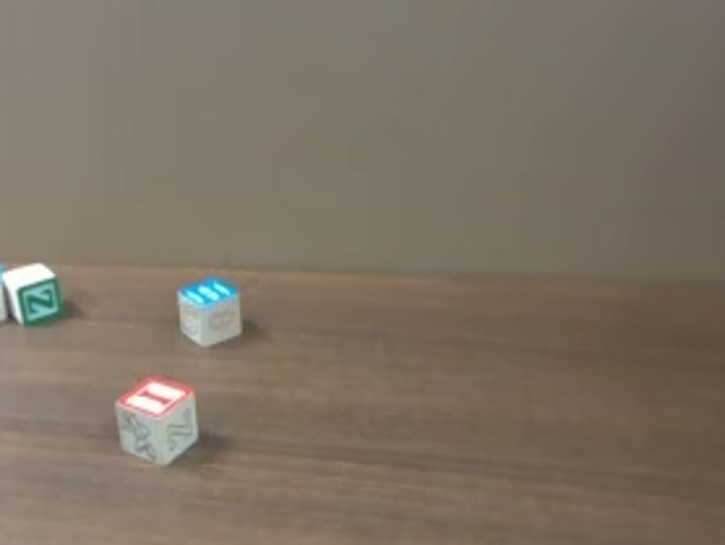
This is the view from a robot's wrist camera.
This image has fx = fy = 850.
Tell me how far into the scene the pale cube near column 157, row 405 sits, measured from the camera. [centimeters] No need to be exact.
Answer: Looks like 42 centimeters.
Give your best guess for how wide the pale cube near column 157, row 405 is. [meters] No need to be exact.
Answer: 0.04 meters
